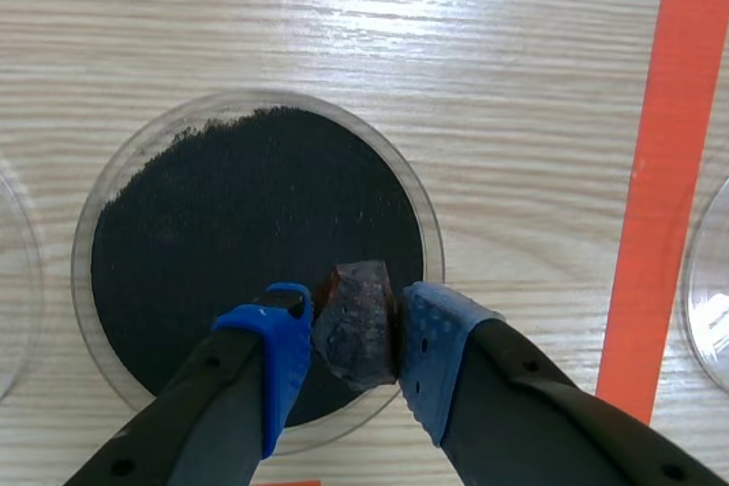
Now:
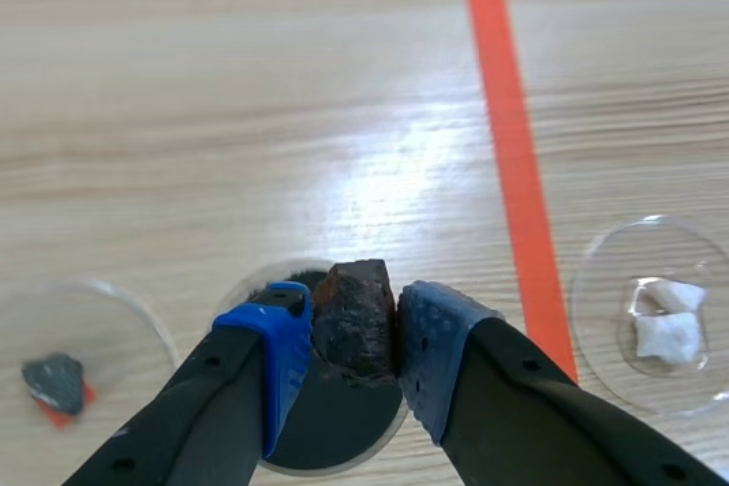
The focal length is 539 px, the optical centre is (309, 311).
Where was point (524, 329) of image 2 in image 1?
[612, 263]
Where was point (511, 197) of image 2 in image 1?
[666, 25]
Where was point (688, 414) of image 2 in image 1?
out of view
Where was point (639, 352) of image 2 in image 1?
out of view
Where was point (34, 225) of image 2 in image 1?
out of view
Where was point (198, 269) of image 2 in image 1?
[83, 79]
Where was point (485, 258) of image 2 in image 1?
[588, 135]
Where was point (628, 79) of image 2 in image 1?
out of view
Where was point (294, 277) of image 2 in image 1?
[258, 121]
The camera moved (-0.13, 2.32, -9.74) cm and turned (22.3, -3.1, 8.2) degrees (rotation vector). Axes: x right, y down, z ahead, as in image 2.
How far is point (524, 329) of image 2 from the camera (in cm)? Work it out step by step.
In image 1: (612, 263)
Lens distortion: small
Corrected for the turn = (612, 263) rotated by (-22.3, 3.1, -8.2) degrees = (665, 430)
Disparity in x = 665 - 524 = 141 px
Pixels from centre = 665 - 309 = 356 px
Depth = (focal length * move right - pixels from centre * move ahead) / disparity = (539 * (-0.13) - 356 * (-9.74)) / 141 = (-70.07 - (-3467.44)) / 141 = 3397.37 / 141 = 24.1 cm
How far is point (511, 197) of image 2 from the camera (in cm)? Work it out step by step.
In image 1: (666, 25)
Lens distortion: small
Corrected for the turn = (666, 25) rotated by (-22.3, 3.1, -8.2) degrees = (633, 209)
Disparity in x = 633 - 511 = 122 px
Pixels from centre = 633 - 309 = 324 px
Depth = (focal length * move right - pixels from centre * move ahead) / disparity = (539 * (-0.13) - 324 * (-9.74)) / 122 = (-70.07 - (-3155.76)) / 122 = 3085.69 / 122 = 25.3 cm
